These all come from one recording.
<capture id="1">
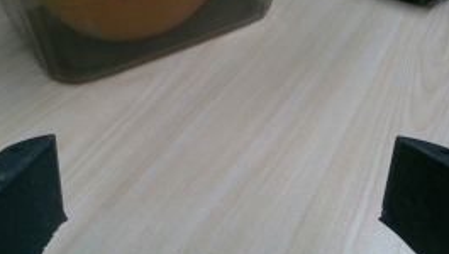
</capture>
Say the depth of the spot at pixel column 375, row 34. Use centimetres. about 31.4 centimeters
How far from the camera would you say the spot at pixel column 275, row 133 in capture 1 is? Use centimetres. about 22.6 centimeters
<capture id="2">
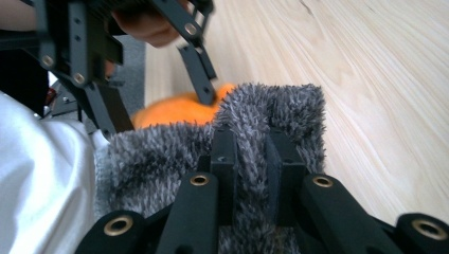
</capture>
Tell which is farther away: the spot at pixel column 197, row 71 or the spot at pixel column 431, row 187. the spot at pixel column 431, row 187
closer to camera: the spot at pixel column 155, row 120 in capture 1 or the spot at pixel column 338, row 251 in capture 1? the spot at pixel column 338, row 251 in capture 1
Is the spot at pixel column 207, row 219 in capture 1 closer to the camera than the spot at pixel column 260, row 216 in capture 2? no
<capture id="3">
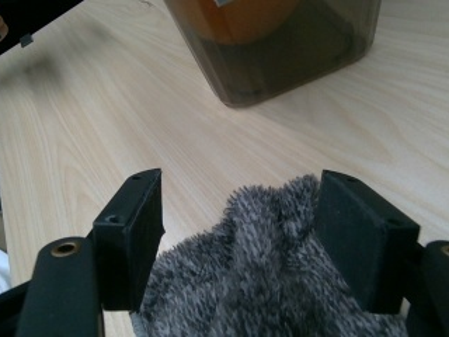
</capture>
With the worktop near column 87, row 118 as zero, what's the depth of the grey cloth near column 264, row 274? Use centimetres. about -16.9 centimeters
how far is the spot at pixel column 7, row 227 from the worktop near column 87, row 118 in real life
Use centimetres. about 12.3 centimeters
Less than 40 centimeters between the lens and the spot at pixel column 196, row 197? yes
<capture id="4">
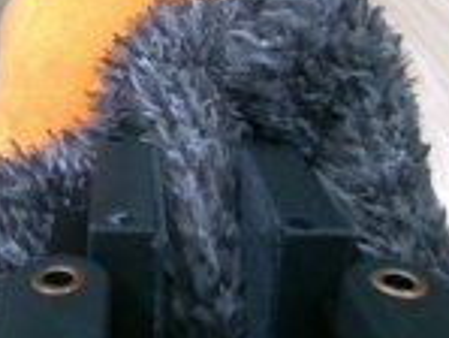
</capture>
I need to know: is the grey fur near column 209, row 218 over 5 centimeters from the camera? yes
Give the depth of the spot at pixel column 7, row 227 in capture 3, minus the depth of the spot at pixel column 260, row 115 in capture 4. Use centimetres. 14.7 centimeters
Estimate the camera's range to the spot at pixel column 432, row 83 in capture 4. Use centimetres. about 29.4 centimeters
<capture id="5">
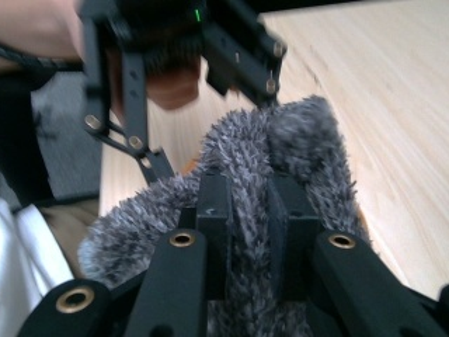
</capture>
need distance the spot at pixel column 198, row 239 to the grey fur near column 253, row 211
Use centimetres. about 2.7 centimeters
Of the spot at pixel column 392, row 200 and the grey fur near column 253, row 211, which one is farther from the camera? the spot at pixel column 392, row 200
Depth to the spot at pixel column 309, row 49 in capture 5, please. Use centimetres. about 43.8 centimeters
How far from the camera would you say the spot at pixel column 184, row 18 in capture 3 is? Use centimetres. about 17.8 centimeters
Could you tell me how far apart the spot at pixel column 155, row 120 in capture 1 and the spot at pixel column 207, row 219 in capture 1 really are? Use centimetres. about 7.3 centimeters
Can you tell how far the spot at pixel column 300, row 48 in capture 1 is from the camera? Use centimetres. about 29.1 centimeters
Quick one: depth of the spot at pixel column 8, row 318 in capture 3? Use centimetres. about 5.9 centimeters
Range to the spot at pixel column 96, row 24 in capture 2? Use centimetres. about 14.3 centimeters
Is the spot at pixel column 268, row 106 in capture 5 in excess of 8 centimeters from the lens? yes
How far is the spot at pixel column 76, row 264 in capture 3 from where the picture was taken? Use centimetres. about 5.9 centimeters
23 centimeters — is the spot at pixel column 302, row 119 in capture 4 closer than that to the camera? yes
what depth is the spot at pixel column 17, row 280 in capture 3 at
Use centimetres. about 21.0 centimeters
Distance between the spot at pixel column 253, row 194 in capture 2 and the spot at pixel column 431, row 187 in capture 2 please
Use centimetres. about 19.7 centimeters
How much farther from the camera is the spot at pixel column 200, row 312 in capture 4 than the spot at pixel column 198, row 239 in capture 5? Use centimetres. 2.1 centimeters
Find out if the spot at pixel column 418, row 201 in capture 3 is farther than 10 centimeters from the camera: yes
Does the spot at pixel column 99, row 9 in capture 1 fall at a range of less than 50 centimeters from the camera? yes
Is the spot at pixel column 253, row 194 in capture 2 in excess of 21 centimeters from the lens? no
